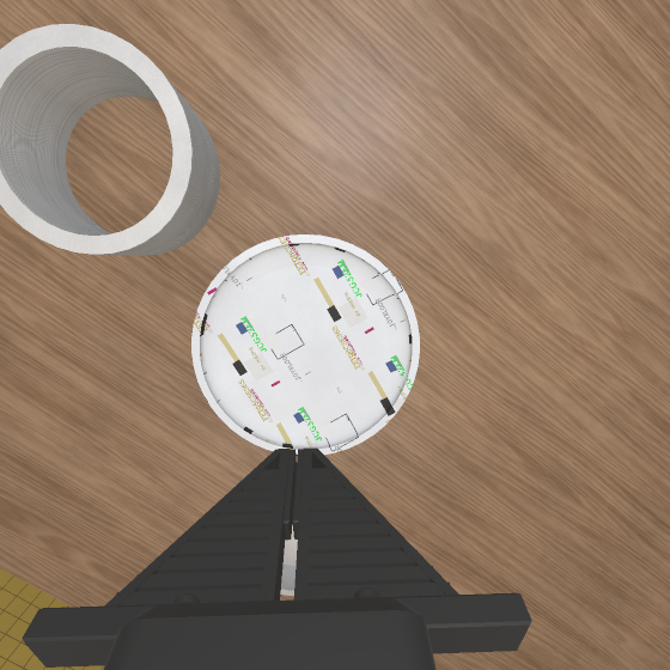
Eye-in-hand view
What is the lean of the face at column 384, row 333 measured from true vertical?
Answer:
87°
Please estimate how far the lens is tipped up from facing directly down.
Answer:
11°
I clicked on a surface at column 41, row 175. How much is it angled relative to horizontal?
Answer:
90°
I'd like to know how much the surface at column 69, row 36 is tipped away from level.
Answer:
0°
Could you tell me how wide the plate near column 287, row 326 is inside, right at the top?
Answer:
13 centimetres
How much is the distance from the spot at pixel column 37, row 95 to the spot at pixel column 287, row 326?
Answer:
16 centimetres
